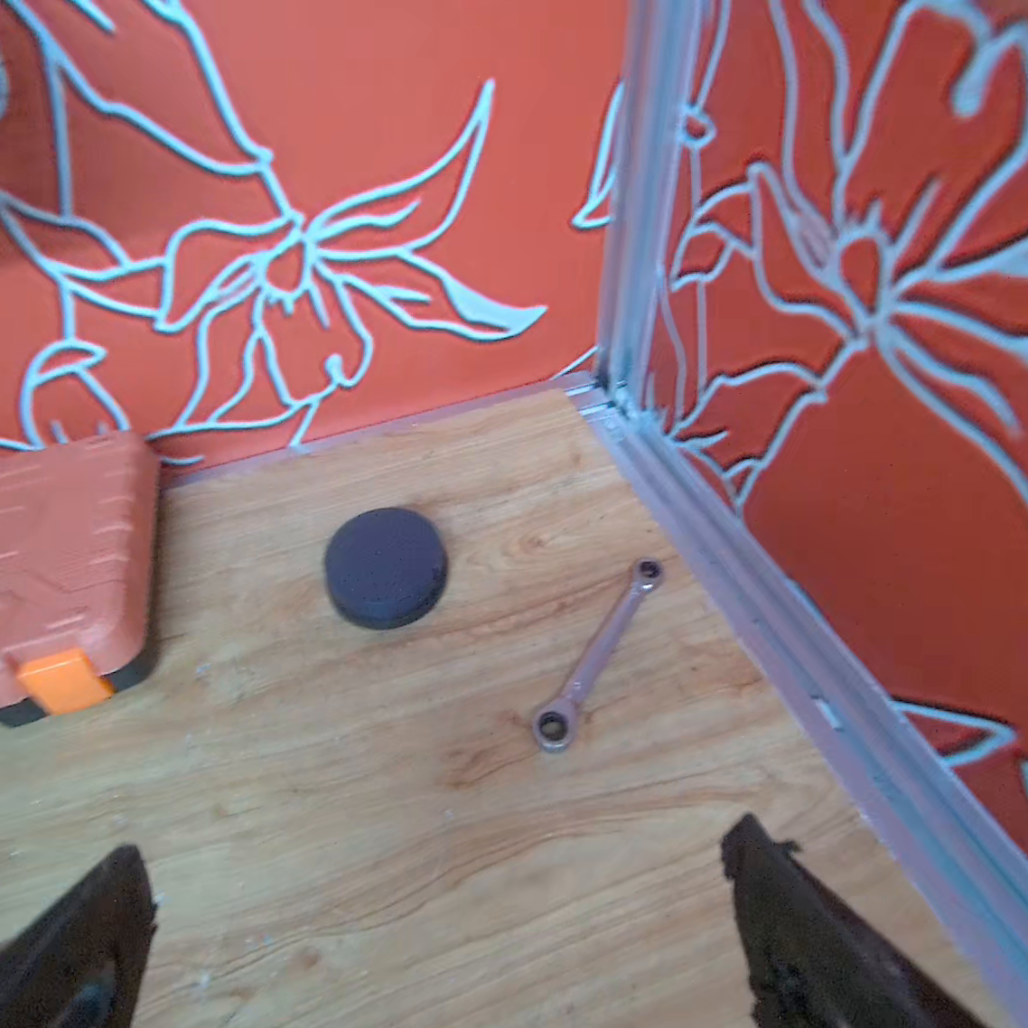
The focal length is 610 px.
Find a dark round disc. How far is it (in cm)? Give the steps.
Position in the image: (385, 562)
Opposite edges: (326, 576), (446, 561)
Apparent span = √((446 - 326)² + (576 - 561)²) = 121 px
Physical span ≈ 7.8 cm
Depth = focal length · physical span / apparent span = 610 · 7.8 / 121 = 39.3 cm
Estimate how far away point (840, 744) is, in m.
0.327
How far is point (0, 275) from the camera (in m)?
0.426
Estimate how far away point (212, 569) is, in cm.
43.0
